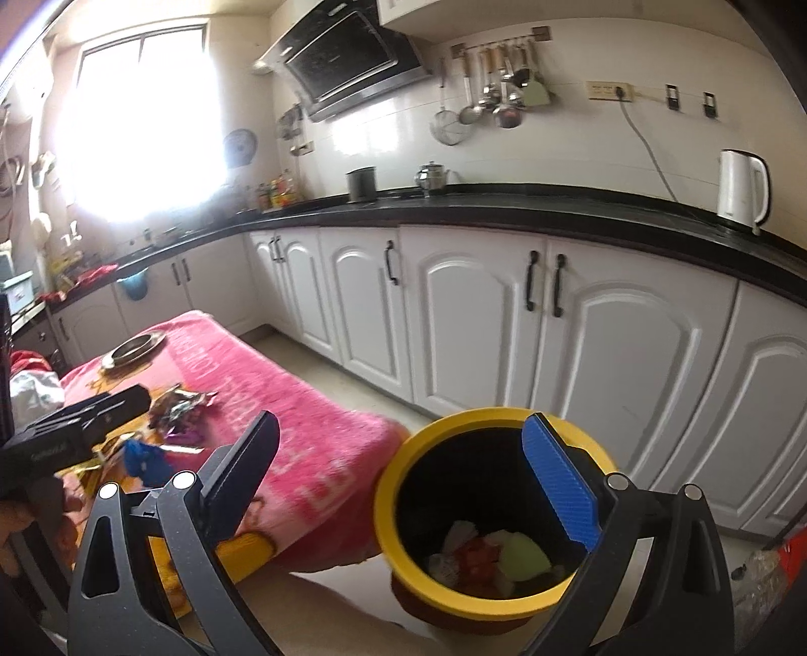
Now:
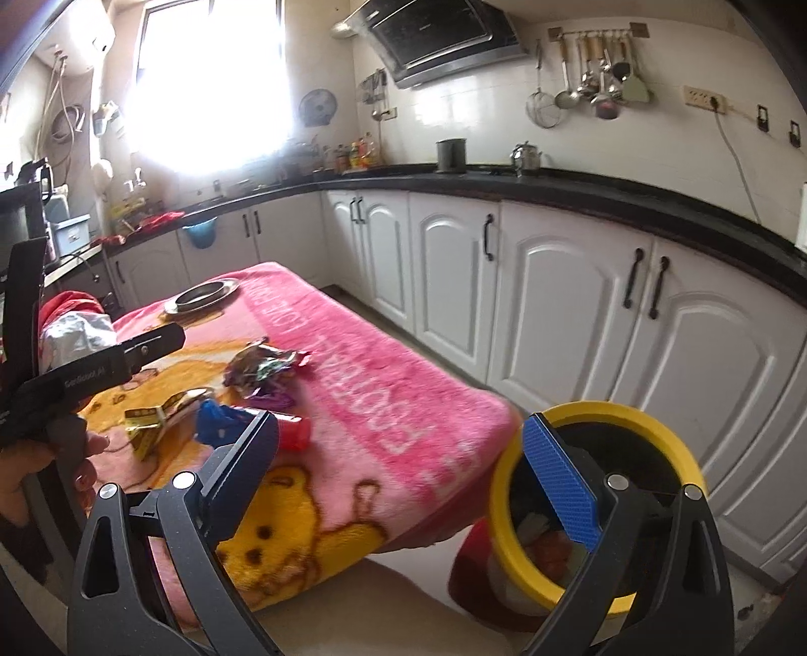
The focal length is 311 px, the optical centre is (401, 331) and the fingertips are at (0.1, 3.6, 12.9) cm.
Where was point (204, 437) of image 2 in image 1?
[131, 471]
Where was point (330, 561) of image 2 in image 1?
[231, 567]
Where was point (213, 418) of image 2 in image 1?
[135, 454]
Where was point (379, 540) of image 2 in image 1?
[269, 549]
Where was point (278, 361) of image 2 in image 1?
[188, 402]
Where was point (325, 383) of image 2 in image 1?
[228, 419]
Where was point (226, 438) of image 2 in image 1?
[147, 470]
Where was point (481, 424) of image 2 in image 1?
[355, 442]
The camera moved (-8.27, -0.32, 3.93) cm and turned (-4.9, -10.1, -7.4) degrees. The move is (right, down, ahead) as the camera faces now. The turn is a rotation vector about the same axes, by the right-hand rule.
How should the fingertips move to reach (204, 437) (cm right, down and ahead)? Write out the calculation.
In image 1: (131, 471)
Lens distortion: too large to triangulate
Estimated depth ≈ 23.1 cm
Right of the camera ≈ -18.1 cm
Down from the camera ≈ 9.7 cm
From the fingertips = (right, down, depth) − fingertips = (-18.1, 9.7, 23.1) − (0.1, 3.6, 12.9) = (-18.2, 6.1, 10.2) cm
Between the fingers? no
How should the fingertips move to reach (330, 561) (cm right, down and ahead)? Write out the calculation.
In image 1: (231, 567)
Lens distortion: too large to triangulate
Estimated depth ≈ 17.6 cm
Right of the camera ≈ -5.2 cm
Down from the camera ≈ 16.8 cm
From the fingertips = (right, down, depth) − fingertips = (-5.2, 16.8, 17.6) − (0.1, 3.6, 12.9) = (-5.3, 13.2, 4.7) cm
Between the fingers? no
